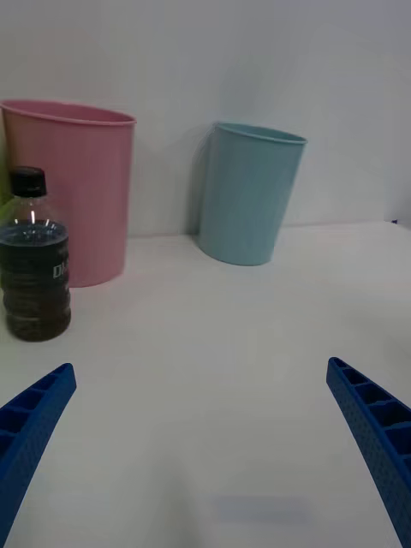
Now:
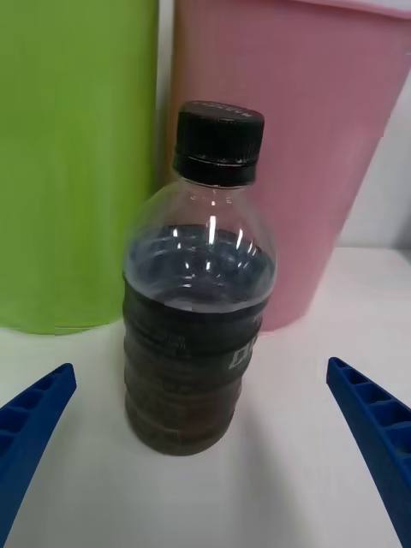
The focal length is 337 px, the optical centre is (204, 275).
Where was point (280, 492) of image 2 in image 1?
[95, 342]
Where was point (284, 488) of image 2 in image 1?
[98, 341]
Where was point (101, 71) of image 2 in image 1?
out of view
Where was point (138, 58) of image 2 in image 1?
out of view
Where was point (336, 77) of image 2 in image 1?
[88, 149]
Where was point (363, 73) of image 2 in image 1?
[100, 147]
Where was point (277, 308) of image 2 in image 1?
[97, 269]
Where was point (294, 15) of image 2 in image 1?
[61, 126]
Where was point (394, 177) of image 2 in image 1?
[167, 190]
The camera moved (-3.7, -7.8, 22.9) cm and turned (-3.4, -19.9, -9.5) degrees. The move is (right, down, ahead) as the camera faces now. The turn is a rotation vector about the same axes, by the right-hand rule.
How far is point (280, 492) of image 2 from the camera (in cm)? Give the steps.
In image 1: (95, 342)
Lens distortion: small
Without the rotation = (95, 342) rotated by (3.4, 19.9, 9.5) degrees = (208, 310)
Parallax in y = 310 - 492 = -182 px
Pixels from centre = 310 - 275 = 35 px
Depth = (focal length * move down - pixels from centre * move ahead) / parallax = (337 * (-7.8) - 35 * 22.9) / (-182) = (-2628.6 - 801.5) / (-182) = -3430.1 / (-182) = 18.8 cm
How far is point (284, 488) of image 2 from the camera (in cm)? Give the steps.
In image 1: (98, 341)
Lens distortion: small
Without the rotation = (98, 341) rotated by (3.4, 19.9, 9.5) degrees = (211, 310)
Parallax in y = 310 - 488 = -178 px
Pixels from centre = 310 - 275 = 35 px
Depth = (focal length * move down - pixels from centre * move ahead) / parallax = (337 * (-7.8) - 35 * 22.9) / (-178) = (-2628.6 - 801.5) / (-178) = -3430.1 / (-178) = 19.3 cm
